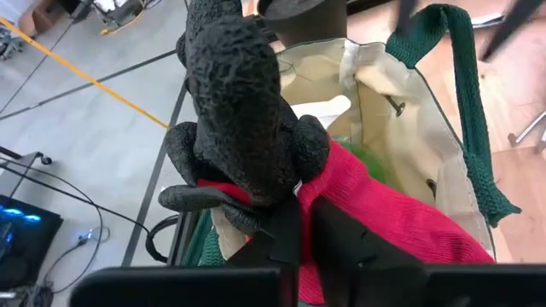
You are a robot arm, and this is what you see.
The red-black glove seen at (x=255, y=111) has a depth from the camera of 0.08 m.
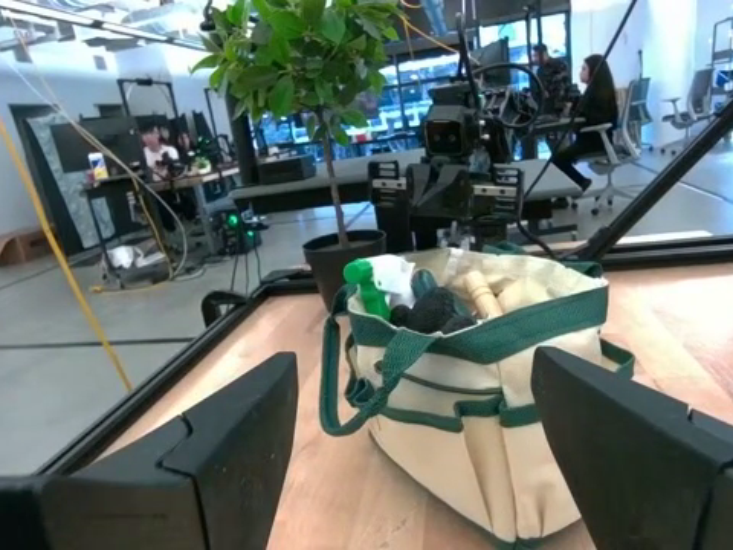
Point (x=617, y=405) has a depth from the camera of 0.08 m.
